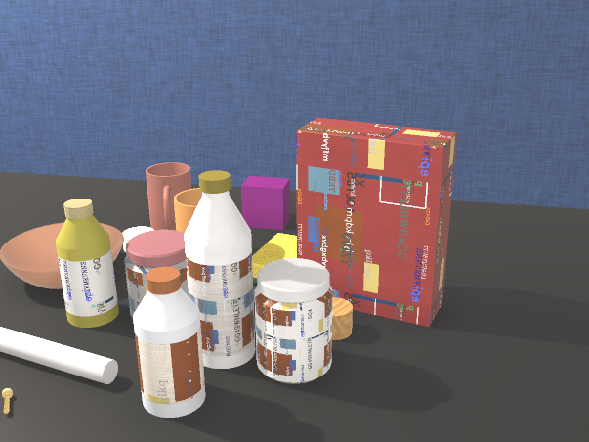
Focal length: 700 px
(1) What's the range from the camera to the mug near (165, 192) in millimeters? Number only.
Solution: 971
(2) Figure out the depth difference between the spot at pixel (75, 35) and the closer spot at pixel (399, 283)
I need it in millimeters. Number only.
Solution: 519
(3) Please tell me whether the spot at pixel (300, 137) or the spot at pixel (66, 404) is farther from the camera.
Solution: spot at pixel (300, 137)
(4) Range to the bottle near (221, 274) in millimeters? Number only.
Solution: 672
